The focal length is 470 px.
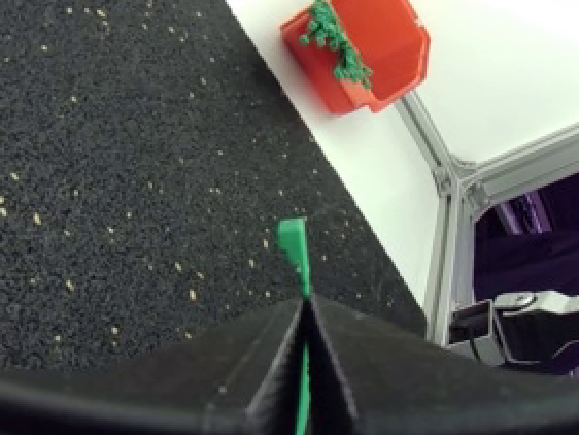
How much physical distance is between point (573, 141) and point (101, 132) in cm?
77.4

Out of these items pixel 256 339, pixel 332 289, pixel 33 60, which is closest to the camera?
pixel 256 339

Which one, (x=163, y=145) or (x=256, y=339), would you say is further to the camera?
(x=163, y=145)

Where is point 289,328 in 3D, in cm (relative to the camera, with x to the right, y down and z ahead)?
(0.0, 2.0, 8.3)

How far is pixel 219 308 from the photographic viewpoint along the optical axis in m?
0.30

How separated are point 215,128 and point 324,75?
22.2 centimetres

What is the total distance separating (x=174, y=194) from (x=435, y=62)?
625 millimetres

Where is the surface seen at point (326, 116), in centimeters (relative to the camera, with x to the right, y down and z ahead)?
(4.5, -12.3, 56.0)

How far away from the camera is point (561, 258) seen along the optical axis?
3.267 ft

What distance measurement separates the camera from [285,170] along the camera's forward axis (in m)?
0.42

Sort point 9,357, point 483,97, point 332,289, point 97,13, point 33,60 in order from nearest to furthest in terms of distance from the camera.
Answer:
point 9,357 < point 33,60 < point 97,13 < point 332,289 < point 483,97

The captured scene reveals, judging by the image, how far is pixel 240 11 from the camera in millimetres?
473

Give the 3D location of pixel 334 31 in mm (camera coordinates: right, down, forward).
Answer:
(40, -166, 395)

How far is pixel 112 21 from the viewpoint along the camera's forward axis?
0.990ft

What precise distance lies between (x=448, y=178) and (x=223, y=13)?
0.55m

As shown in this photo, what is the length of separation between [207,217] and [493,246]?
39.10 inches

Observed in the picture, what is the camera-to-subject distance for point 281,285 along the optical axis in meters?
0.37

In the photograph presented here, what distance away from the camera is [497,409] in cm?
3.9

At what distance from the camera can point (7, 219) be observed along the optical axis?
0.20 meters

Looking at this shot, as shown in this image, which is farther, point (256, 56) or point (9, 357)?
point (256, 56)

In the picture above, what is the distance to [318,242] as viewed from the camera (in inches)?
16.90

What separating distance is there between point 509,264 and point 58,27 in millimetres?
1093

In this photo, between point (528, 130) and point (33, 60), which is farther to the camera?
point (528, 130)
